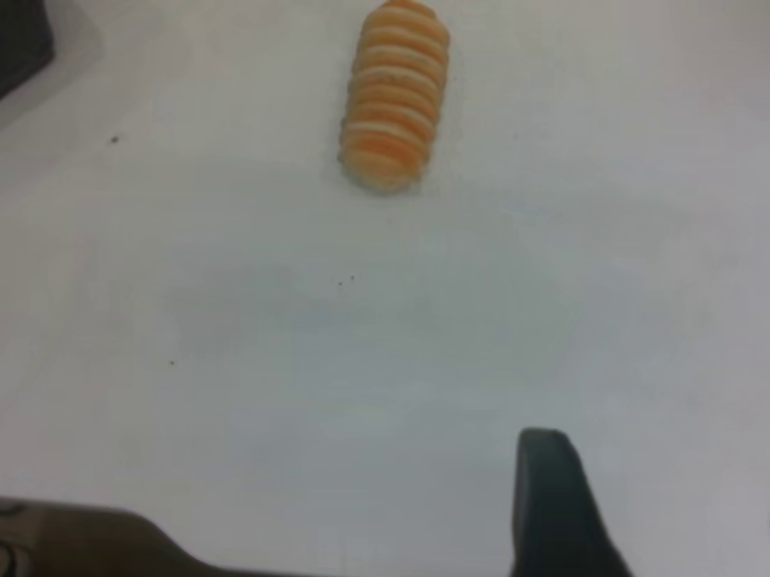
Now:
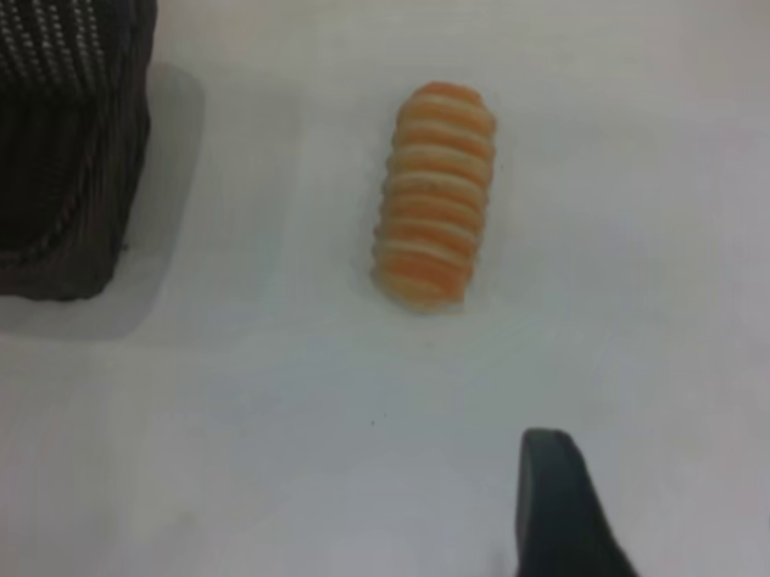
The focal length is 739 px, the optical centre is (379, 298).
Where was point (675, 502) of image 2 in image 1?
[605, 347]
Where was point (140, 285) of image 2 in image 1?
[126, 171]
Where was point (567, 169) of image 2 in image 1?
[513, 81]
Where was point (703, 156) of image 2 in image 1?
[631, 72]
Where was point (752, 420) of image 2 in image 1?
[672, 282]
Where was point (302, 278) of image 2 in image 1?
[275, 166]
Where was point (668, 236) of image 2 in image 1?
[600, 135]
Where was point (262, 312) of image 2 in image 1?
[238, 194]
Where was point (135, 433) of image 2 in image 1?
[121, 294]
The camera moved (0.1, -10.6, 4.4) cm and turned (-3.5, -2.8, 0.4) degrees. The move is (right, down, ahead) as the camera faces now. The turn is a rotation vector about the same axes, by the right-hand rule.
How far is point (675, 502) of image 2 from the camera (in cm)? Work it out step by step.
Same point in image 1: (605, 347)
Lens distortion: small
Without the rotation = (605, 347) rotated by (3.5, 2.8, -0.4) degrees = (645, 300)
Shift in y = 300 - 502 = -202 px
Pixels from centre = 300 - 298 = 2 px
Depth = (focal length * move down - pixels from centre * move ahead) / shift = (739 * (-10.6) - 2 * 4.4) / (-202) = (-7833.4 - 8.8) / (-202) = -7842.2 / (-202) = 38.8 cm
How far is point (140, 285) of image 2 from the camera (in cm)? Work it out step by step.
Same point in image 1: (126, 171)
Lens distortion: small
Without the rotation = (126, 171) rotated by (3.5, 2.8, -0.4) degrees = (162, 128)
Shift in y = 128 - 285 = -157 px
Pixels from centre = 128 - 298 = -170 px
Depth = (focal length * move down - pixels from centre * move ahead) / shift = (739 * (-10.6) - (-170) * 4.4) / (-157) = (-7833.4 - (-748)) / (-157) = -7085.4 / (-157) = 45.1 cm
